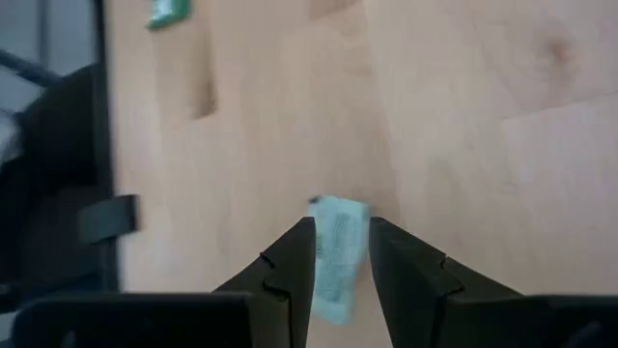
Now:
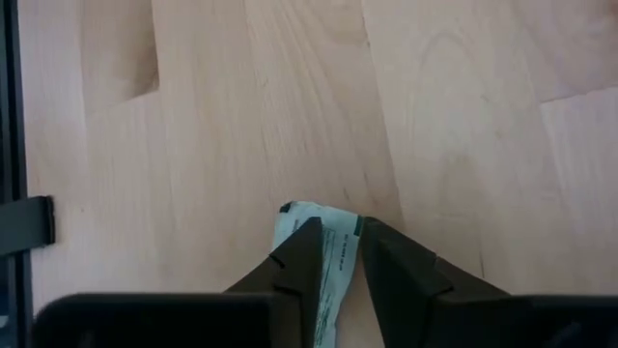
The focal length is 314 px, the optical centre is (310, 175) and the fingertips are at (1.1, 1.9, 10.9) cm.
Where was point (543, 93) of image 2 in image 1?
[503, 112]
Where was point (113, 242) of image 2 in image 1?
[182, 228]
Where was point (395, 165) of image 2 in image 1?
[394, 167]
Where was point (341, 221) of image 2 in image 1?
[353, 210]
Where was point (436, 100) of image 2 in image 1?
[424, 118]
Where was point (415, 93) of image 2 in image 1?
[409, 113]
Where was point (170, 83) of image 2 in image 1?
[226, 108]
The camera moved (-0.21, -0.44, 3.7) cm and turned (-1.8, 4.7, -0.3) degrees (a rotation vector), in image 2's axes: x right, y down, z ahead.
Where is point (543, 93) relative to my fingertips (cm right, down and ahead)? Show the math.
In image 1: (503, 112)
Lens distortion: small
Corrected for the turn = (503, 112) rotated by (1.8, -4.7, 0.3) degrees = (471, 106)
Disparity in x = 471 - 543 = -72 px
Pixels from centre = 471 - 310 = 161 px
Depth = (focal length * move right - pixels from centre * move ahead) / disparity = (314 * (-0.21) - 161 * 3.7) / (-72) = (-65.94 - 595.7) / (-72) = -661.64 / (-72) = 9.2 cm
Right of the camera = (x - centre x) * depth / focal length = (543 - 310) * 9.2 / 314 = 6.8 cm
Down from the camera = (y - centre y) * depth / focal length = (93 - 175) * 9.2 / 314 = -2.4 cm
Offset = (right, down, depth) - fingertips = (6.8, -2.4, 9.2) - (1.1, 1.9, 10.9) = (5.7, -4.3, -1.7) cm
Would closing now pinch that exact spot? no
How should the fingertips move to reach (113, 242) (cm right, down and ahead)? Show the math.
In image 1: (182, 228)
Lens distortion: small
Corrected for the turn = (182, 228) rotated by (1.8, -4.7, 0.3) degrees = (151, 219)
Disparity in x = 151 - 113 = 38 px
Pixels from centre = 151 - 310 = -159 px
Depth = (focal length * move right - pixels from centre * move ahead) / disparity = (314 * (-0.21) - (-159) * 3.7) / 38 = (-65.94 - (-588.3)) / 38 = 522.36 / 38 = 13.7 cm
Right of the camera = (x - centre x) * depth / focal length = (113 - 310) * 13.7 / 314 = -8.6 cm
Down from the camera = (y - centre y) * depth / focal length = (242 - 175) * 13.7 / 314 = 2.9 cm
Offset = (right, down, depth) - fingertips = (-8.6, 2.9, 13.7) - (1.1, 1.9, 10.9) = (-9.7, 1.0, 2.8) cm
Would closing now pinch that exact spot? no
